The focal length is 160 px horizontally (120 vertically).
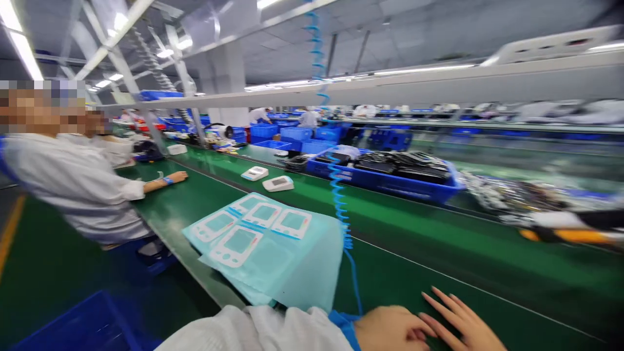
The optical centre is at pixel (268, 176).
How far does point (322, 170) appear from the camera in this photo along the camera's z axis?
0.839m

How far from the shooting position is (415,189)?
62.8 centimetres

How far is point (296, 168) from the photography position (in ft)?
2.998

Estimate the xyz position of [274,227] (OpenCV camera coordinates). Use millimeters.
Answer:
(16, 190, 437)

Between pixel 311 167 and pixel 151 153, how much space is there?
3.742 ft

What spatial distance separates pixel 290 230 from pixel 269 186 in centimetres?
33.5

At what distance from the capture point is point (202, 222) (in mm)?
477

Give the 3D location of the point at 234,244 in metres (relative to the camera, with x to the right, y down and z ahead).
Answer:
(-0.086, 0.225, 0.387)

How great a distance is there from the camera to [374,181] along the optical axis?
27.08 inches

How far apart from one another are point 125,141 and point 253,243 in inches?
39.50

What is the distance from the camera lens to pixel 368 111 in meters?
3.952

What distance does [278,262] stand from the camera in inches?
13.37

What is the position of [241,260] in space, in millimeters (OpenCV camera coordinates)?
(-61, 251, 350)

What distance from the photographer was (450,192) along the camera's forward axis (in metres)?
0.597

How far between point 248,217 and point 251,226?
42 mm

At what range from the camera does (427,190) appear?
614 millimetres
